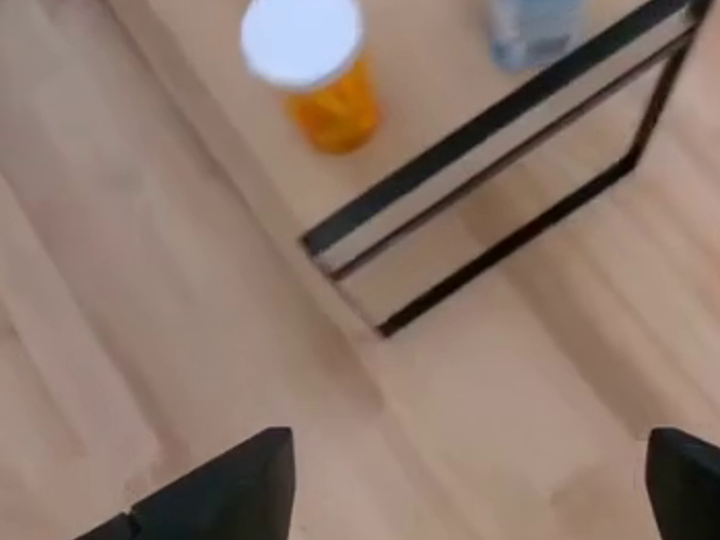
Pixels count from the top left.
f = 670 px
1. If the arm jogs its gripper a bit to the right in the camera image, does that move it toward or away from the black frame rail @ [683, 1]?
toward
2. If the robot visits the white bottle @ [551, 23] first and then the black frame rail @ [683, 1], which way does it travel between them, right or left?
right
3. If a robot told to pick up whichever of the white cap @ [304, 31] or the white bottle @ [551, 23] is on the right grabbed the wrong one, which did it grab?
the white cap
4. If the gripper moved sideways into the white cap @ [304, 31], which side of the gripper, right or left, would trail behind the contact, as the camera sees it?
right
